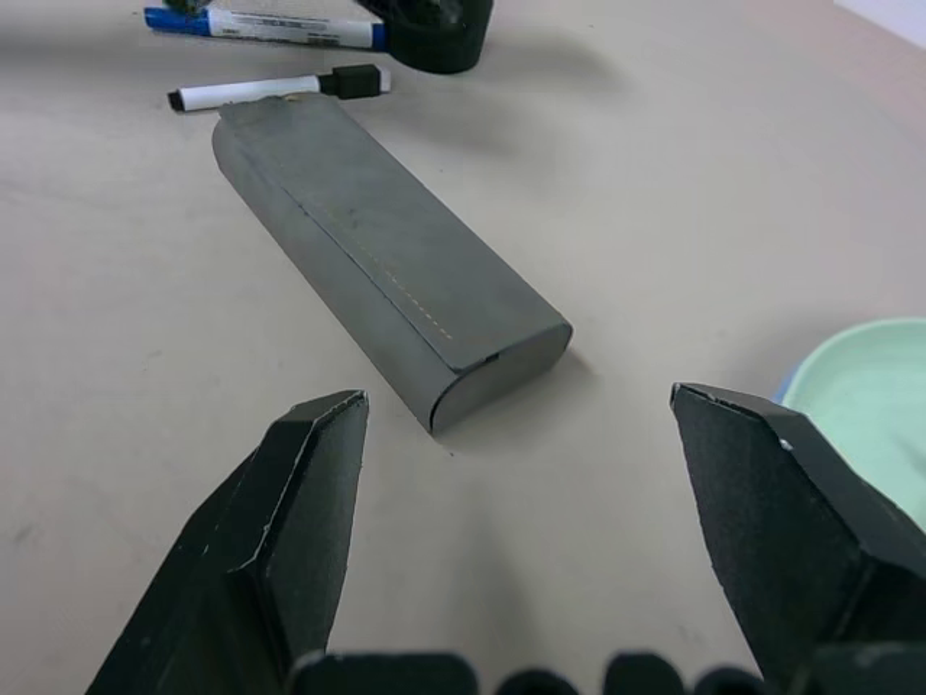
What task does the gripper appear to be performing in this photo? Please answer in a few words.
Reaching for a grey case
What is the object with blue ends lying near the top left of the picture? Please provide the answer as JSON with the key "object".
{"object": "marker"}
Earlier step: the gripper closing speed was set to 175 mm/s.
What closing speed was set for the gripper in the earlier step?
The gripper closing speed was set to 175 mm/s.
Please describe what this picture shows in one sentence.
The two dark jaws of a gripper are positioned over a pale surface holding an elongated grey case, two markers, a dark object at the top and a pale green round item at the right edge.
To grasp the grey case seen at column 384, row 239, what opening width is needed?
5.1 cm.
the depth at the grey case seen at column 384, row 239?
17.4 cm.
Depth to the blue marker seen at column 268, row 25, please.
28.6 cm.
